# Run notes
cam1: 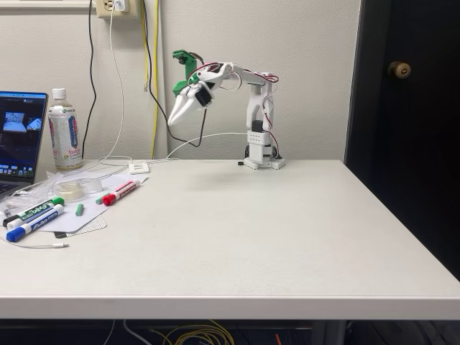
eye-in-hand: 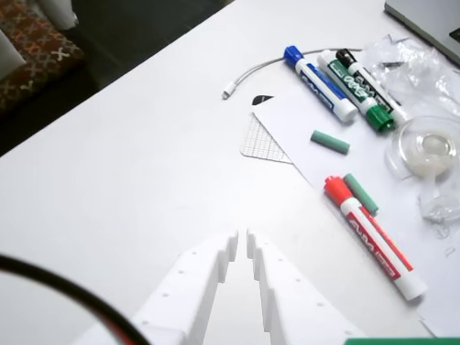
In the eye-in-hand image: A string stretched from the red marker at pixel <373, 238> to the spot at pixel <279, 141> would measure 13.4 cm.
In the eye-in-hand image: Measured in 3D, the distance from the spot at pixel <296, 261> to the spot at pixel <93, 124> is 28.1 cm.
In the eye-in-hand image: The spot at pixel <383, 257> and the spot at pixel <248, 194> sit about 13.1 cm from each other.
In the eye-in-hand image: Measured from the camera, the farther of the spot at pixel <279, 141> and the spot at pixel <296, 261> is the spot at pixel <279, 141>.
